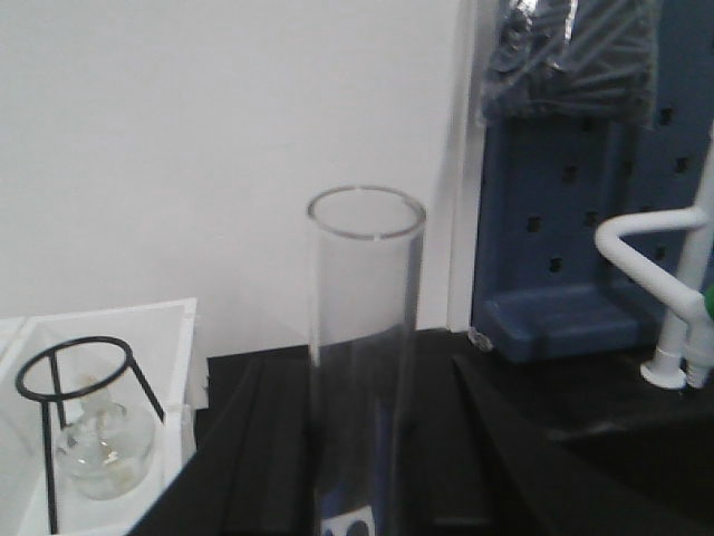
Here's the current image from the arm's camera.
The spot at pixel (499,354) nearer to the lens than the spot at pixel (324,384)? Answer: no
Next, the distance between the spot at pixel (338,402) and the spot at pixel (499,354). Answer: roughly 22.7 inches
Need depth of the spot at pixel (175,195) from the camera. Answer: roughly 22.5 inches
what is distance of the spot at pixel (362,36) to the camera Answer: roughly 21.4 inches
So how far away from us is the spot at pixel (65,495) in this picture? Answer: roughly 18.3 inches
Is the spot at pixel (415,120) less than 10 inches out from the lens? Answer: no
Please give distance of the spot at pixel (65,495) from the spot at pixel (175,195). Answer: roughly 11.4 inches
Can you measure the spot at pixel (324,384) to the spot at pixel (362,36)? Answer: roughly 20.0 inches
